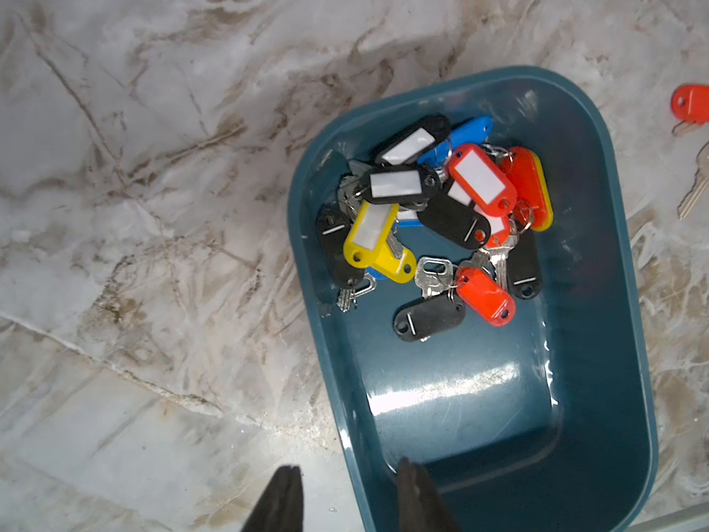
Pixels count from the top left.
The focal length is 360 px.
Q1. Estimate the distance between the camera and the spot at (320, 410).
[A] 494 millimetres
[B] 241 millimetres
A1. B

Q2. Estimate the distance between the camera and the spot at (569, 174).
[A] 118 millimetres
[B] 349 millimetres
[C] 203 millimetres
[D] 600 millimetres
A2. C

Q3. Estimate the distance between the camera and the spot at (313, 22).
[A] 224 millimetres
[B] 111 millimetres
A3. A

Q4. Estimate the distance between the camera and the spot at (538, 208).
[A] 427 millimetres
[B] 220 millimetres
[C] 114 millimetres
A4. B

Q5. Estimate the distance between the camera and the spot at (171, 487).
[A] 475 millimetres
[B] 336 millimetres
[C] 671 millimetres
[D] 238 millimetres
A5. D

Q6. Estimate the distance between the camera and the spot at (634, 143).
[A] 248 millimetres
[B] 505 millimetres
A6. A

